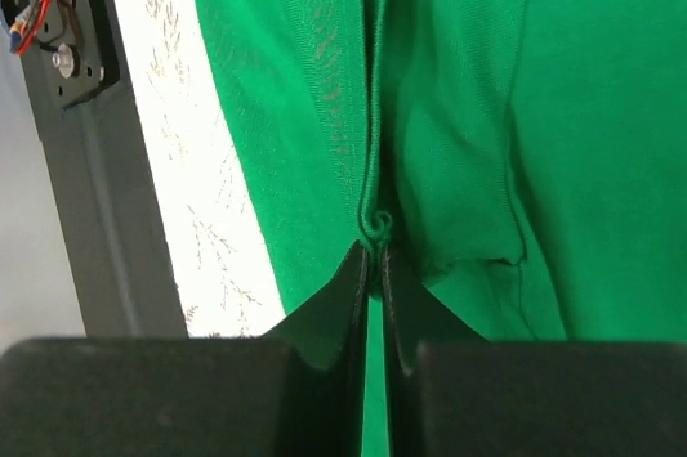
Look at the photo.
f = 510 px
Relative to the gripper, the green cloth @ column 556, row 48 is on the right.
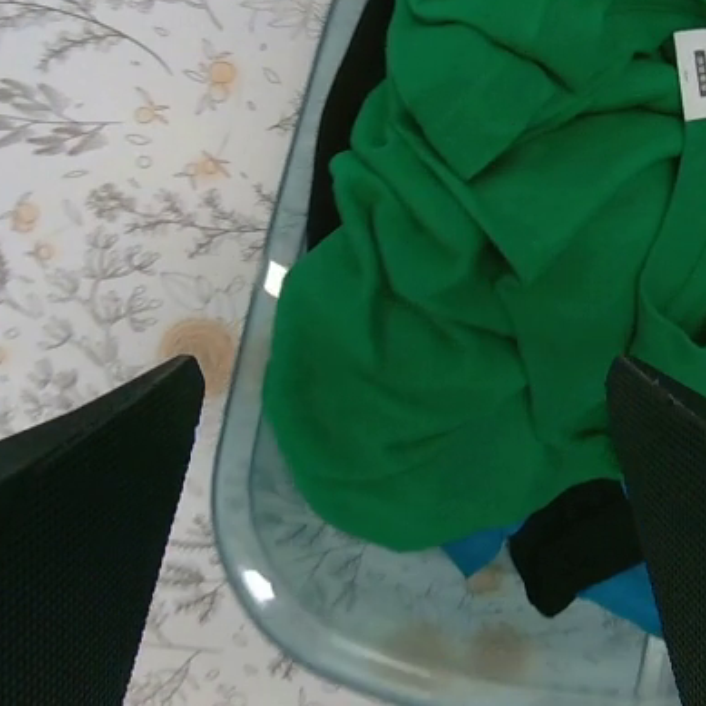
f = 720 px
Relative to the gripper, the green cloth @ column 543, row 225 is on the right.
